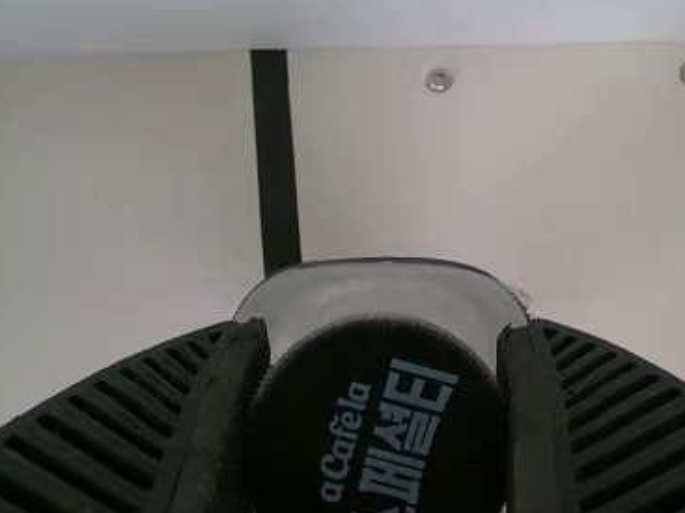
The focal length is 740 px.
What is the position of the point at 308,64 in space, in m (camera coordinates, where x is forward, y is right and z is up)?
(0.389, -0.016, 0.099)

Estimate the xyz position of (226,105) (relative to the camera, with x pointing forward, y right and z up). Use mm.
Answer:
(383, -57, 76)

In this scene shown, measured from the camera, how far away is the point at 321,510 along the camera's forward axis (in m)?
0.099

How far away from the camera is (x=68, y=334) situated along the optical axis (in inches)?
14.03

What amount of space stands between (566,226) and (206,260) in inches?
7.12

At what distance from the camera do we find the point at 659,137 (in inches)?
15.01

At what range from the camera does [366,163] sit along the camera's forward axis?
37.7 centimetres

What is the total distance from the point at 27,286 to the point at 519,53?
0.273 meters

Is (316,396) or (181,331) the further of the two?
(181,331)

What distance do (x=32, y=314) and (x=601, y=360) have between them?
0.314 m

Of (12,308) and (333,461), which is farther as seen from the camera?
(12,308)

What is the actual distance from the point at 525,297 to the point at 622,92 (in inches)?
5.06

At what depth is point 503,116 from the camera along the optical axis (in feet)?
1.256

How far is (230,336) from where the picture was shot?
0.115 metres

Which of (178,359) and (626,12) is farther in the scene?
(626,12)

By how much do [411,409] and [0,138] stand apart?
33.9 cm

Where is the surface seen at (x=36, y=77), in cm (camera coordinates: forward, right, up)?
(38.6, -14.9, 8.8)

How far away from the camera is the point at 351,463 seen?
0.099 metres

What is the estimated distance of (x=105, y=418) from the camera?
95mm

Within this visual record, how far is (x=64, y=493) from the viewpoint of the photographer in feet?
0.264
